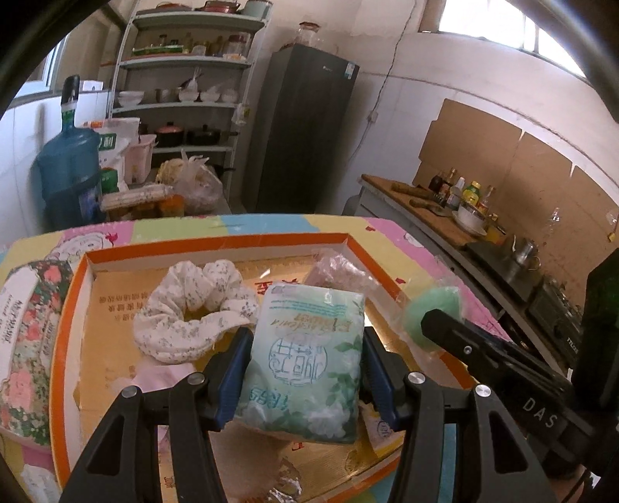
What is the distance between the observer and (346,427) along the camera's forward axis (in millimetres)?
78

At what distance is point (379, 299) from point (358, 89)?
2.054m

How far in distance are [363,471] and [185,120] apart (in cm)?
208.4

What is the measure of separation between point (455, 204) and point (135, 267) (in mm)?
1324

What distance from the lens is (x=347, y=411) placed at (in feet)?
0.268

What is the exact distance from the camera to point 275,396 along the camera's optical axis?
85 mm

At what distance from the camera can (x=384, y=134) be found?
1.471 meters

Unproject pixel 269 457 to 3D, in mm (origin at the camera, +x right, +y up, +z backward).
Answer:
(-22, -110, -107)

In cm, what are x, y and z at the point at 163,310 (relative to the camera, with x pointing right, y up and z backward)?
(-10.3, -2.9, -14.6)

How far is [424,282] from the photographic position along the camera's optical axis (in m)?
0.306

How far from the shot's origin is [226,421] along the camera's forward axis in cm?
6.8

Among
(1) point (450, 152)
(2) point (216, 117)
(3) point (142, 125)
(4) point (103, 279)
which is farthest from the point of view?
(2) point (216, 117)

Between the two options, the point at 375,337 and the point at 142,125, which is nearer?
the point at 375,337

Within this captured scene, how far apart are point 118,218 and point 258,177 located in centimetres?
121.0

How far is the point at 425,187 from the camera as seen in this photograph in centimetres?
127.4

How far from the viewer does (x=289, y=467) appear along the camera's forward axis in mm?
107

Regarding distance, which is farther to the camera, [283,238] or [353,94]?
[353,94]

